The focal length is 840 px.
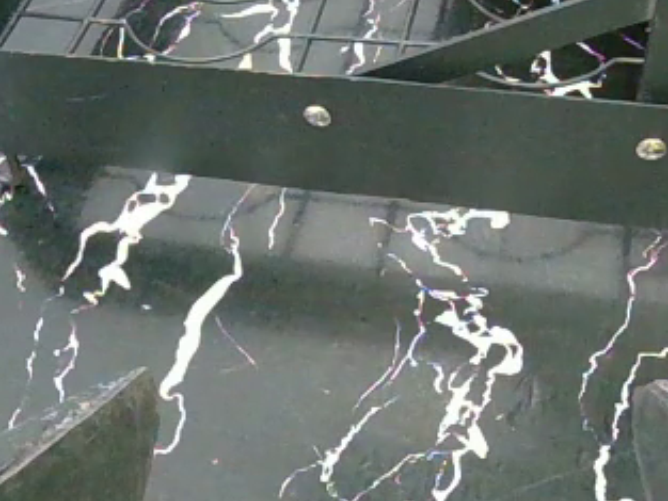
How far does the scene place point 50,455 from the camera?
4.20 inches

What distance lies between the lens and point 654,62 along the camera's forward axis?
208mm

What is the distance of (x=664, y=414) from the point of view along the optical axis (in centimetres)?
12.7

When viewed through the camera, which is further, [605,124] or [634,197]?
[634,197]

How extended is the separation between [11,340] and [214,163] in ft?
0.289

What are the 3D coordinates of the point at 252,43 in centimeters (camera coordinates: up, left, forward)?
(8.7, 3.4, 36.1)

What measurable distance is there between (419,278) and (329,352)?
39mm

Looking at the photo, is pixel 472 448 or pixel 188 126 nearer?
pixel 472 448

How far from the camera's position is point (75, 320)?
281 mm

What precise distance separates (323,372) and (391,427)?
29 mm

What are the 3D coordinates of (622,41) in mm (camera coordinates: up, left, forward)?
(83, -114, 325)

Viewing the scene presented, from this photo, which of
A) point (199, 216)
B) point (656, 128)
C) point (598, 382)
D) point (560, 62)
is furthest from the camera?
point (560, 62)

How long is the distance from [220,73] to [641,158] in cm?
12.1

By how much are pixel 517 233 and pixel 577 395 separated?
64 millimetres

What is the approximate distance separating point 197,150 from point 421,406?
0.363 ft

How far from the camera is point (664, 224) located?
0.251 meters

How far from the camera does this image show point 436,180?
25.9 centimetres

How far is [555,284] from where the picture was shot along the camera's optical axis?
26.4cm

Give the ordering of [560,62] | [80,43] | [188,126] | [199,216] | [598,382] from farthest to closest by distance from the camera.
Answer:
[80,43] → [560,62] → [199,216] → [188,126] → [598,382]

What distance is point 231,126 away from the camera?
0.262 m

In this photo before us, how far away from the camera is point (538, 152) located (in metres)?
0.237

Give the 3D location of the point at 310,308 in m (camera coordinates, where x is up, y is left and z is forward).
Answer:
(-0.019, 0.007, 0.272)
